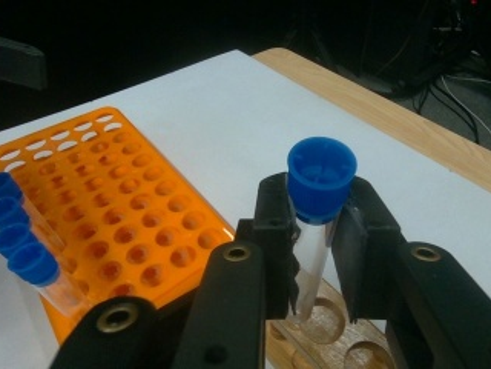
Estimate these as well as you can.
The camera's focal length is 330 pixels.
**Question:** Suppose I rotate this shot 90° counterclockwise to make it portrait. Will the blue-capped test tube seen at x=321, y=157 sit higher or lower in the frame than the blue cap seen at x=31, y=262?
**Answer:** higher

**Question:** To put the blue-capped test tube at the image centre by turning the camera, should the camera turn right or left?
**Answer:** right

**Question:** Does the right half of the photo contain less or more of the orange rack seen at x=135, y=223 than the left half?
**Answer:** less

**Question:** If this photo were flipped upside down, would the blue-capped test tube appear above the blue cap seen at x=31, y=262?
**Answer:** no

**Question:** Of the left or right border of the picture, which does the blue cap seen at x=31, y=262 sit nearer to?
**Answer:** left

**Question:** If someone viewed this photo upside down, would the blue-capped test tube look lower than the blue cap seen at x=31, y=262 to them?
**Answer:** yes

